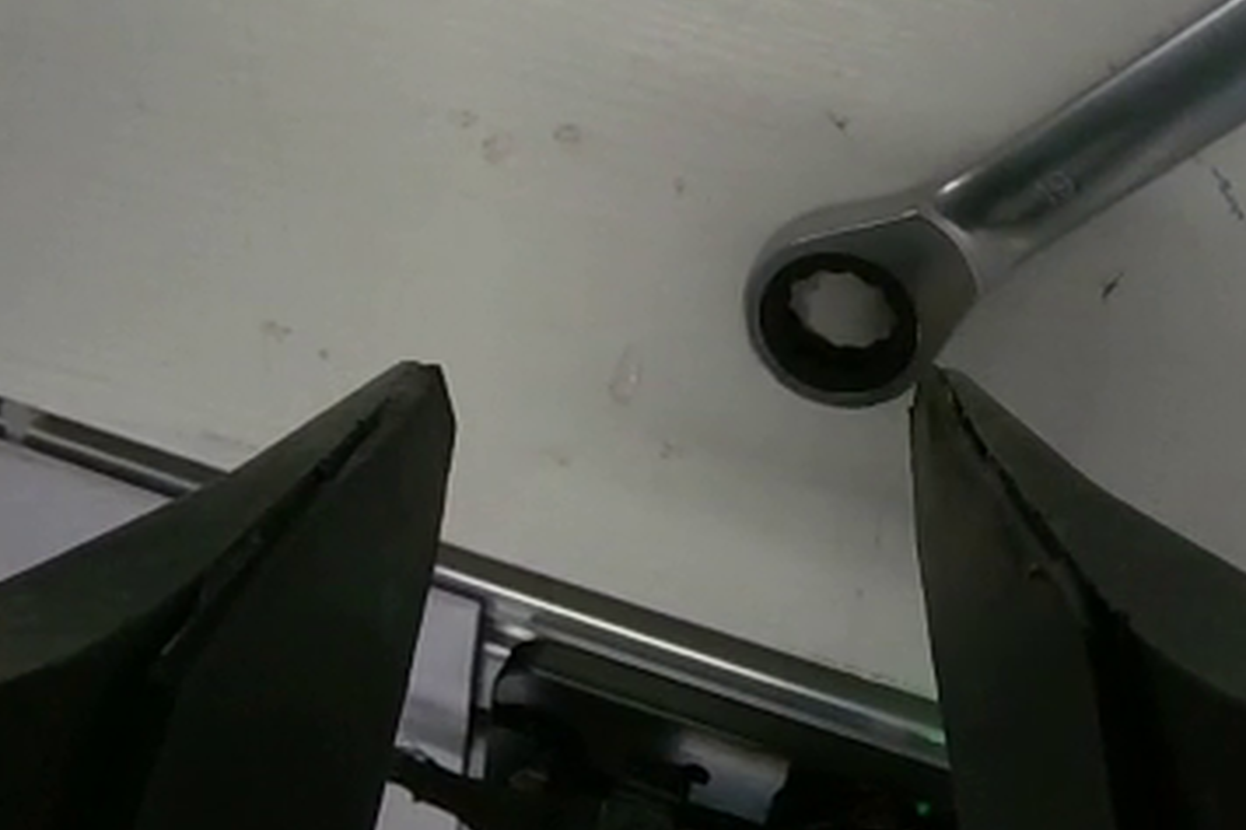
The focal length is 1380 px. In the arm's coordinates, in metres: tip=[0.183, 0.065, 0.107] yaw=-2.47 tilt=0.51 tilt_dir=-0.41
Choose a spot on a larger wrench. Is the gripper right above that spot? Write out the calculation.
Larger wrench: at (932, 246)
Going straight down, the gripper lands at: (849, 100)
Error right in the image ≈ 0.016 m
Error up in the image ≈ -0.022 m
Image right, in the arm's axes = (cos(yaw), sin(yaw)) = (cos(-2.47), sin(-2.47)) = (-0.783, -0.622)
Image up, in the arm's axes = (-sin(yaw), cos(yaw)) = (0.622, -0.783)
Move = error right · image right + error up · image up = 0.016 · (-0.783, -0.622) + (-0.022) · (0.622, -0.783) = (-0.026, 0.007) m
Goal = tip + move = (0.183, 0.065) + (-0.026, 0.007) = (0.157, 0.072) m
Distance to move = √((-0.026)² + 0.007²) = 0.027 m
Lined up (within 0.02 m)? 0.027 ≥ 0.02, so no
